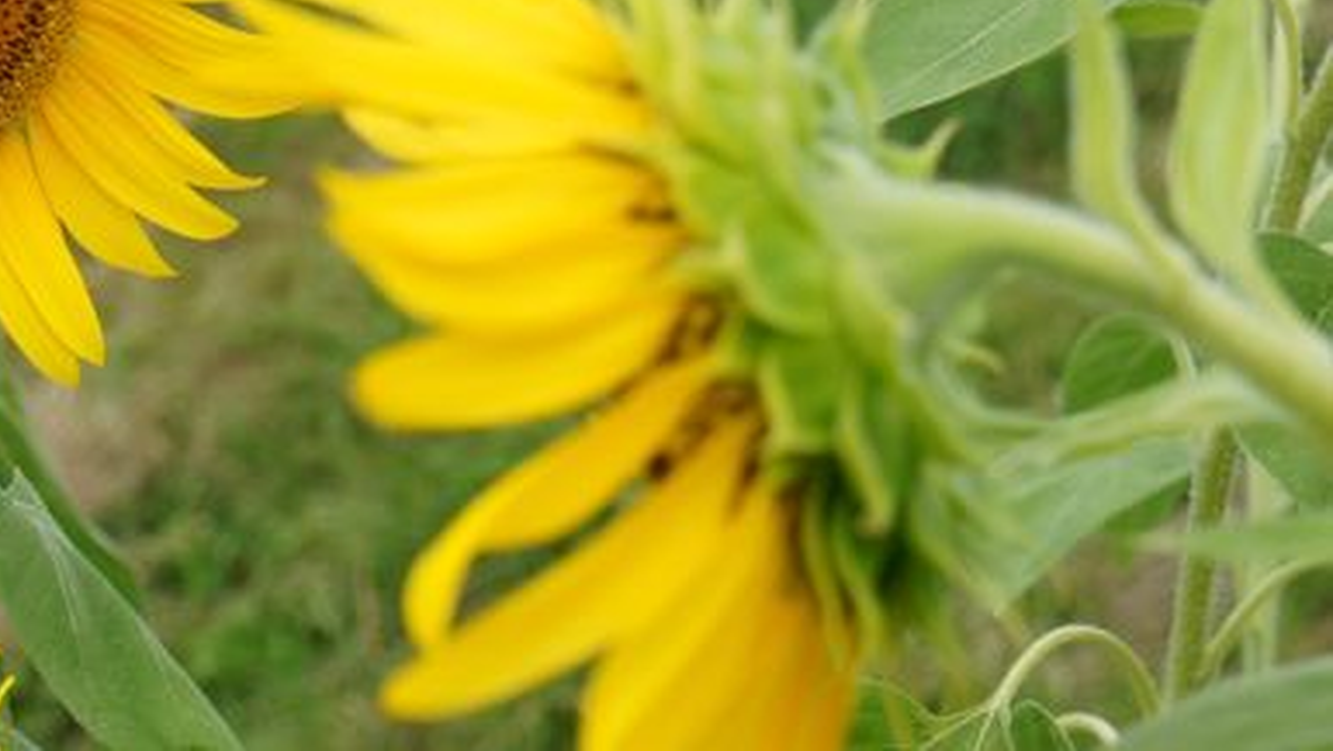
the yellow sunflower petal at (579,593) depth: 632 millimetres
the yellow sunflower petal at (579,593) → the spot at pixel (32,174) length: 396 millimetres
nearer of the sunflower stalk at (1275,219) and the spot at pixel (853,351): The spot at pixel (853,351)
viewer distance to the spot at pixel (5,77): 1011 millimetres
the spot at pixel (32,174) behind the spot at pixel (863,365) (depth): 371 millimetres
